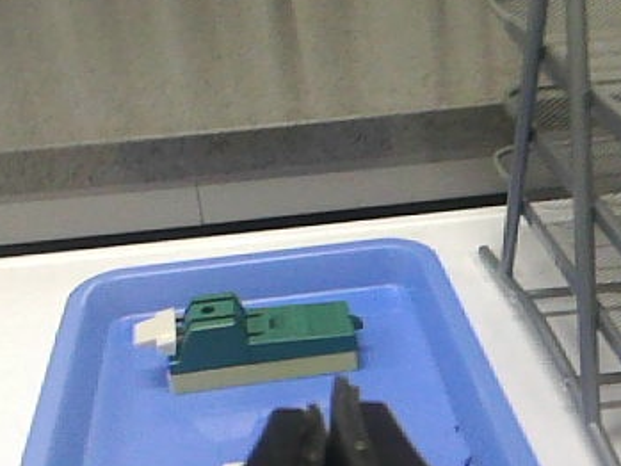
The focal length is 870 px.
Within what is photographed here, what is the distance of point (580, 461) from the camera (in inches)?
18.52

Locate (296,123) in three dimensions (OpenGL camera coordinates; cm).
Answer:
(-1.1, 8.8, -70.4)

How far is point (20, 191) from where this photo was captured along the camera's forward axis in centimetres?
71.3

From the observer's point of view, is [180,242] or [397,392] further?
[180,242]

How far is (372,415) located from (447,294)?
0.469 meters

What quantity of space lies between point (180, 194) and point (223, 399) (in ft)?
0.782

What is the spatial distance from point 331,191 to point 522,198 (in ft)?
0.657

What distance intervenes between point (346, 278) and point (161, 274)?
0.134 metres

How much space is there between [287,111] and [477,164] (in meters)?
0.166

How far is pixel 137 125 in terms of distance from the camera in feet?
2.381

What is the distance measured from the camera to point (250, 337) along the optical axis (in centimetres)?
54.2

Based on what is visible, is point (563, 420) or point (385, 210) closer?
point (563, 420)

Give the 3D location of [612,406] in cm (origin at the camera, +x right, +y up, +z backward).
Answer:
(17.8, -10.2, -50.9)

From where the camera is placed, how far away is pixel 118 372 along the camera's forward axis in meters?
0.573

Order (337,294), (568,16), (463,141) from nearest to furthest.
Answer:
1. (568,16)
2. (337,294)
3. (463,141)

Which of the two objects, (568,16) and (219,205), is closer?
(568,16)

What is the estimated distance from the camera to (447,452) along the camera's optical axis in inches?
18.92

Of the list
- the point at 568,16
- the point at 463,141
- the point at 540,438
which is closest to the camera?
the point at 568,16

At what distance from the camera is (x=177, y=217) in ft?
2.429

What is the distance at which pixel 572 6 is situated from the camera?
1.374 ft

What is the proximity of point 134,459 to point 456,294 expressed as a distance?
23.0cm

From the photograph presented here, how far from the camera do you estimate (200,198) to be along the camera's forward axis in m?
0.731

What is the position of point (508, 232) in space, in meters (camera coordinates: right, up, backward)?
(0.137, 0.001, -0.601)
